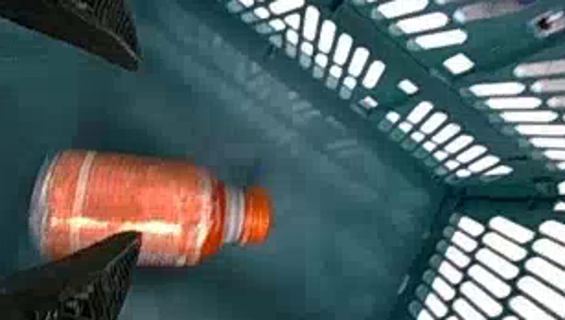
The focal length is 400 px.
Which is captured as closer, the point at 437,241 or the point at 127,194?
the point at 127,194

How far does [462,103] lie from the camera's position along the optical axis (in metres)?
0.243

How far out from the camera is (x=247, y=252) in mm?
309

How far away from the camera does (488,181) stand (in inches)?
12.26

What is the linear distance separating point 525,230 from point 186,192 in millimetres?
227

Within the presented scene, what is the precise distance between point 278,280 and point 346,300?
0.062m

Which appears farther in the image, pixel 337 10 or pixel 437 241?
pixel 437 241

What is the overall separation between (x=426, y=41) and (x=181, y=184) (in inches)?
6.22

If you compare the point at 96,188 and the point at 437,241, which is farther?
the point at 437,241

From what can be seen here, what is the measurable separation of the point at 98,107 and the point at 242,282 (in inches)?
6.53

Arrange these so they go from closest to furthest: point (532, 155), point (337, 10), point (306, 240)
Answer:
1. point (337, 10)
2. point (532, 155)
3. point (306, 240)

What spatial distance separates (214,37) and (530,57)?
0.219 meters

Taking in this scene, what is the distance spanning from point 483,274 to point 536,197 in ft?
0.220

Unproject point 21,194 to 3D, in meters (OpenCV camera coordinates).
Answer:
(-0.173, 0.023, 0.266)

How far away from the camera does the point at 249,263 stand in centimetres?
30.9

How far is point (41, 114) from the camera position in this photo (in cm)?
27.3

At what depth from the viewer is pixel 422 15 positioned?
19.8cm

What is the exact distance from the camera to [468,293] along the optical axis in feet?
0.914

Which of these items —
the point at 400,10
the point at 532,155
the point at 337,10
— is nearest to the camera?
the point at 400,10

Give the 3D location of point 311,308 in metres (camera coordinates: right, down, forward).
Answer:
(0.024, 0.118, 0.321)

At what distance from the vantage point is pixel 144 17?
298mm

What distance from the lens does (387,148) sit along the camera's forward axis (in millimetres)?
344

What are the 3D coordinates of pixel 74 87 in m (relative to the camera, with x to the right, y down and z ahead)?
(-0.146, -0.051, 0.281)
